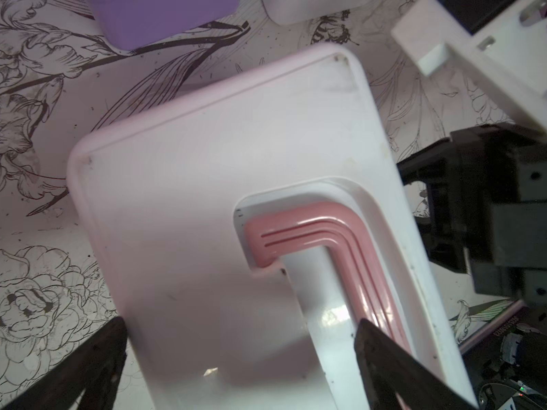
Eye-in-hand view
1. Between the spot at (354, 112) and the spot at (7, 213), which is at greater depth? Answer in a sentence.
It's the spot at (7, 213).
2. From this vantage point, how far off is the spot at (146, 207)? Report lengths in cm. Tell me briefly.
About 8.5 centimetres.
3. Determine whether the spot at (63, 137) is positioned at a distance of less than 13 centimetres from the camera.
nope
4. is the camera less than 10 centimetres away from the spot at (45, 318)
nope
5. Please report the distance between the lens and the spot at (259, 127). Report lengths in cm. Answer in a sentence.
It's 9.3 centimetres away.
